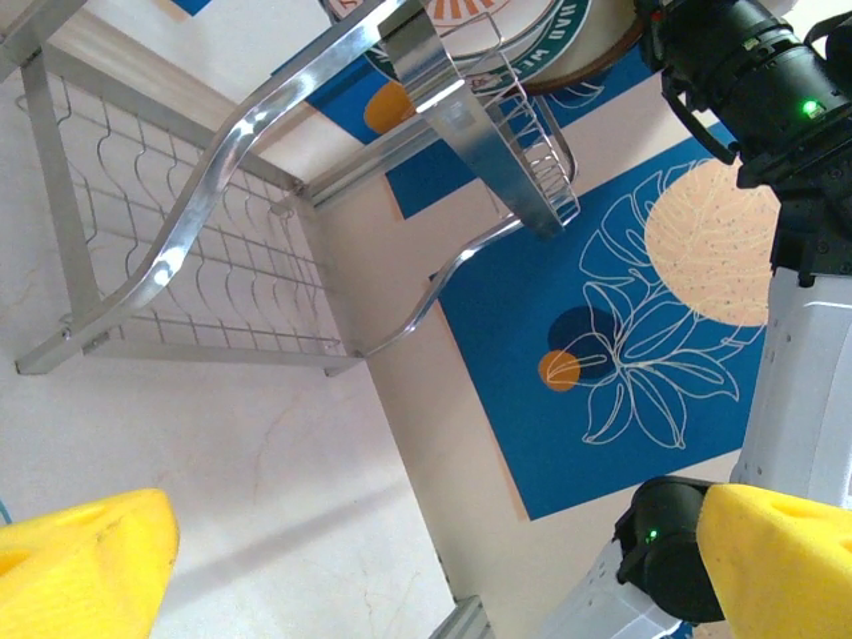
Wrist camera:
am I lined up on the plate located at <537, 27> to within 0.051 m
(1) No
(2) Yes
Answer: (1)
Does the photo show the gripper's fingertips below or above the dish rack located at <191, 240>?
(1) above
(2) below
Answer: (2)
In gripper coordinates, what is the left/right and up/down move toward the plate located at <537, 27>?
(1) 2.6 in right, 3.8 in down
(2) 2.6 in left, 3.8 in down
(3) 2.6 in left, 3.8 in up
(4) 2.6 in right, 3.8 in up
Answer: (4)
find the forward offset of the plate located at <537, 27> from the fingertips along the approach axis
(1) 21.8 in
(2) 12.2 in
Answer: (2)
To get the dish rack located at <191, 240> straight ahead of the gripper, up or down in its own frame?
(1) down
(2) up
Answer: (1)
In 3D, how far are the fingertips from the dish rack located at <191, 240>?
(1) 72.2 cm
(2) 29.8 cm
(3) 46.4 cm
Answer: (2)
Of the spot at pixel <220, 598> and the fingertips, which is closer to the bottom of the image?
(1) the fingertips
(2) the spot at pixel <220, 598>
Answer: (2)
